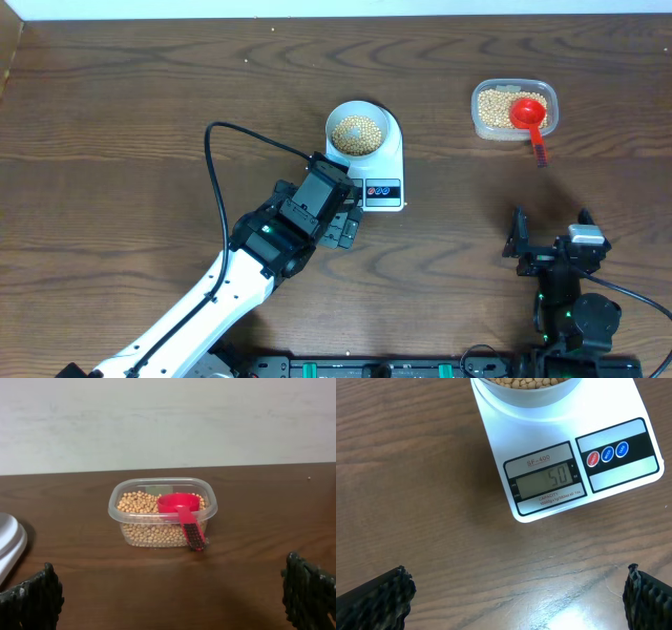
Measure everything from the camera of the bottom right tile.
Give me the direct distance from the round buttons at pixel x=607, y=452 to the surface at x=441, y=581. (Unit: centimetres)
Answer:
~20.8 cm.
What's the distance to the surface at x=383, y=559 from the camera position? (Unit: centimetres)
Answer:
~24.8 cm.
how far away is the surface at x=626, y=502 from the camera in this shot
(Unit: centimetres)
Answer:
~21.9 cm.
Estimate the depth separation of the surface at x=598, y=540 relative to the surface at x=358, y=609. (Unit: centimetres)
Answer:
~14.7 cm.
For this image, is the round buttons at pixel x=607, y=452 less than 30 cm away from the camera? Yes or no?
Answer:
Yes.
